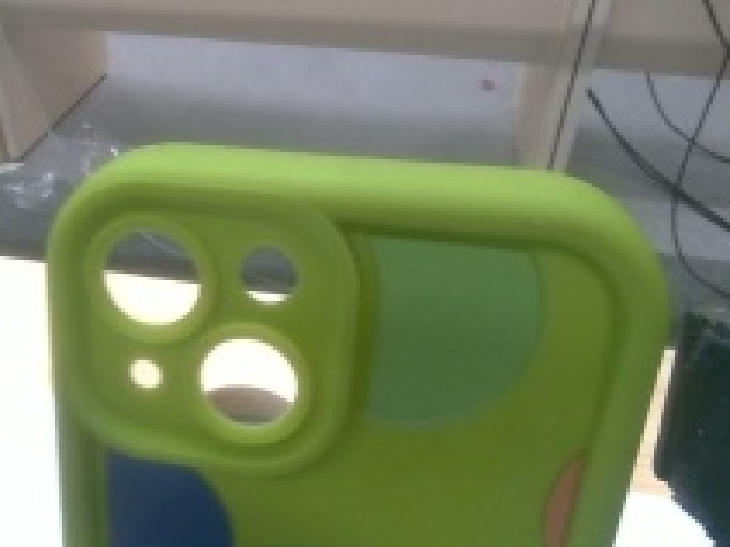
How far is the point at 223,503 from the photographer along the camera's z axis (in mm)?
104

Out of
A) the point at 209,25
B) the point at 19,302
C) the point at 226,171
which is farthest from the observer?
the point at 209,25

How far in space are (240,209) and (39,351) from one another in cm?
24.2

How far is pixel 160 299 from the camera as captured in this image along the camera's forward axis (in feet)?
1.099

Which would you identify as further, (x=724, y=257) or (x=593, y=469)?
(x=724, y=257)

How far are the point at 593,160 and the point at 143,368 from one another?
180.7 centimetres

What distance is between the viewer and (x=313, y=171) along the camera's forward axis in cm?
9.2

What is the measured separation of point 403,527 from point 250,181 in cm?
5.2

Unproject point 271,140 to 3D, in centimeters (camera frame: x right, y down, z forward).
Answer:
(-23.5, -32.5, 182.9)

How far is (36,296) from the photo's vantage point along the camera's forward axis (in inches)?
12.83

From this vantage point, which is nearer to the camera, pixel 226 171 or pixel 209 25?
pixel 226 171

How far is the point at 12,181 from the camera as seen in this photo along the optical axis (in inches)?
61.37

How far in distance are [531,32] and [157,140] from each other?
873 millimetres

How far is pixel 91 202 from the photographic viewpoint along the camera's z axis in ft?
0.290

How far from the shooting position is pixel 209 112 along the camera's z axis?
1926mm

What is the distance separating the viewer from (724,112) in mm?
1652

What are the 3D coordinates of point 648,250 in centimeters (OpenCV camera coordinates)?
(3.3, -0.3, 9.7)

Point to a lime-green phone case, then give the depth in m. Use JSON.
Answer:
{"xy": [371, 437], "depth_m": 0.100}
